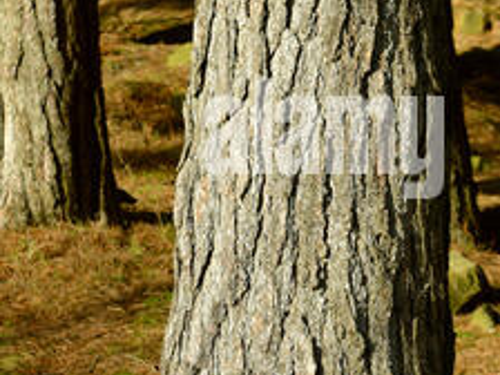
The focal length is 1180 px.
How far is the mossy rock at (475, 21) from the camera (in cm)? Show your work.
Edge pixels: (454, 21), (491, 21)
Real size ≈ 39.2 cm
Size in the image = 491 - 454 = 37 px
Distance from the camera = focal length · real size / size in the image = 1180 · 39.2 / 37 = 1250.2 cm
